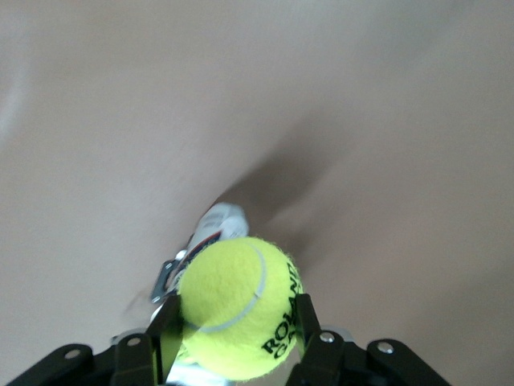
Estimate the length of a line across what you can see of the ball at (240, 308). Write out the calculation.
Physical span ≈ 5.3 cm
Edge pixels: (181, 311), (292, 307)
Apparent span = √((292 − 181)² + (311 − 307)²) = 111 px
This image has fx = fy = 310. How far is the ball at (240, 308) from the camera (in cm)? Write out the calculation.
Depth = focal length × physical span / apparent span = 310 × 5.3 / 111 = 14.8 cm
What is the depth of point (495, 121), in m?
0.41
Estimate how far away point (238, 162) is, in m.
0.46
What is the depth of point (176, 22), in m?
0.38
